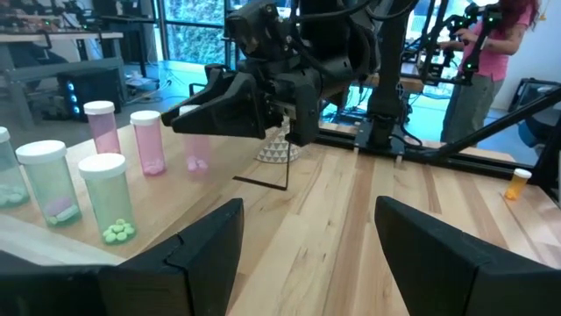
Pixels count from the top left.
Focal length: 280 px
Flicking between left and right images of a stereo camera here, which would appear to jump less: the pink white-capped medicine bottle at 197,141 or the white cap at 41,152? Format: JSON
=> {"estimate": "the pink white-capped medicine bottle"}
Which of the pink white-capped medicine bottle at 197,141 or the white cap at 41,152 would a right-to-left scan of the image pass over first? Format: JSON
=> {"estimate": "the pink white-capped medicine bottle"}
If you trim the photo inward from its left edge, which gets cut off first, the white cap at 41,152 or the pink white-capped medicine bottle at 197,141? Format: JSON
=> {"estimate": "the white cap"}
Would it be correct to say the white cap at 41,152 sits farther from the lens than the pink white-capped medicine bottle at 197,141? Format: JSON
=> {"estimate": "no"}
